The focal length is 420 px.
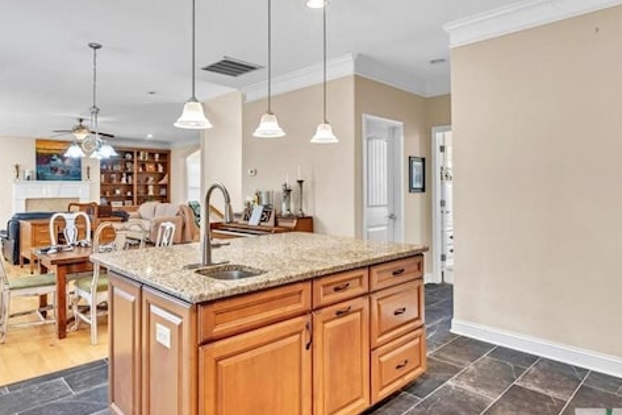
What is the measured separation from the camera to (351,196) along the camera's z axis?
4463 millimetres

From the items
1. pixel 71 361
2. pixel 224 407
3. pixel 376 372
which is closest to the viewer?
pixel 224 407

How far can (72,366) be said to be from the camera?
3056 millimetres

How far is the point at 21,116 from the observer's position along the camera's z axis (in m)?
7.66

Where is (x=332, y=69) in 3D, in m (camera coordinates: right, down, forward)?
(0.23, -1.53, 4.56)

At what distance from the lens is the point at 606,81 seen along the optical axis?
9.75 feet

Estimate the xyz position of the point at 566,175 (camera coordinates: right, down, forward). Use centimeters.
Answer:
(186, -24, 316)

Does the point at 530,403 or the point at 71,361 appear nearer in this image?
the point at 530,403

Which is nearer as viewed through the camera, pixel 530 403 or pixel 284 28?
pixel 530 403

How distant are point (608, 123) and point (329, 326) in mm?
2437

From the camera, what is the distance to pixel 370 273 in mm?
2386

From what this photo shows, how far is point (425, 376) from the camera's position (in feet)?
9.78

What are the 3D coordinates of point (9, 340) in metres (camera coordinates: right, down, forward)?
(-2.59, 1.14, 3.53)

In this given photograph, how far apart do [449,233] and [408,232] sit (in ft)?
3.84

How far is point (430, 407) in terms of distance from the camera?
257cm

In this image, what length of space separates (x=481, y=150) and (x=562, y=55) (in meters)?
0.89

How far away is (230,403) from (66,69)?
4.54 metres

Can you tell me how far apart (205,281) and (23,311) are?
3.70 meters

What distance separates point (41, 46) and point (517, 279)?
478cm

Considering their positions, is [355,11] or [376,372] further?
[355,11]

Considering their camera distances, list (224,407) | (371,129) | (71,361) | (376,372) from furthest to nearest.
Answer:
(371,129)
(71,361)
(376,372)
(224,407)

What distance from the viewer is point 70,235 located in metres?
4.34

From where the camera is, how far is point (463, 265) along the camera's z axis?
3753 millimetres
